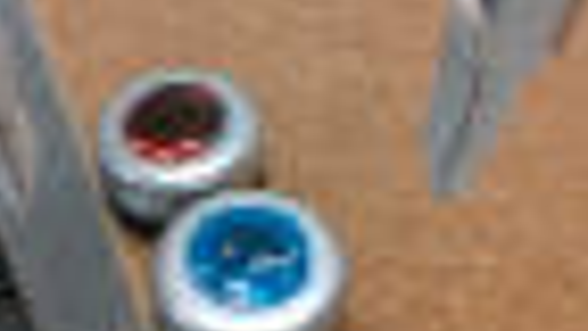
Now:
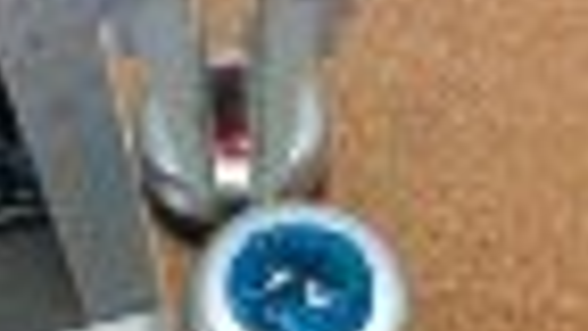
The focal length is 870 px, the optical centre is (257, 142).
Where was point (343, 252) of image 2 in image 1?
[283, 224]
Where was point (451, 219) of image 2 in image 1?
[379, 202]
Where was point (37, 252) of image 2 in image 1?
[6, 327]
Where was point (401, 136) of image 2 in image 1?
[331, 137]
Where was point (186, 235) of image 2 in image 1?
[149, 236]
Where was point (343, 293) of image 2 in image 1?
[286, 258]
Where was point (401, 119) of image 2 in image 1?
[330, 123]
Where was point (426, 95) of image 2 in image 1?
[349, 101]
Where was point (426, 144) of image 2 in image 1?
[353, 142]
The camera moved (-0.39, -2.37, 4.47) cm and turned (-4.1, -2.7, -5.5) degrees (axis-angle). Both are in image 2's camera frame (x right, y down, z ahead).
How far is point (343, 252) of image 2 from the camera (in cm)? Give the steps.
Match in image 1: (283, 224)
Lens distortion: small
Corrected for the turn = (283, 224) rotated by (4.1, 2.7, 5.5) degrees = (319, 166)
Parallax in y = 166 - 252 = -86 px
Pixels from centre = 166 - 142 = 24 px
Depth = (focal length × move down - pixels from centre × move ahead) / parallax = (870 × (-2.37) - 24 × 4.47) / (-86) = (-2061.9 - 107.28) / (-86) = -2169.18 / (-86) = 25.2 cm
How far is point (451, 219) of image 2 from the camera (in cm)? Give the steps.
Match in image 1: (379, 202)
Lens distortion: small
Corrected for the turn = (379, 202) rotated by (4.1, 2.7, 5.5) degrees = (417, 153)
Parallax in y = 153 - 219 = -66 px
Pixels from centre = 153 - 142 = 11 px
Depth = (focal length × move down - pixels from centre × move ahead) / parallax = (870 × (-2.37) - 11 × 4.47) / (-66) = (-2061.9 - 49.17) / (-66) = -2111.07 / (-66) = 32.0 cm
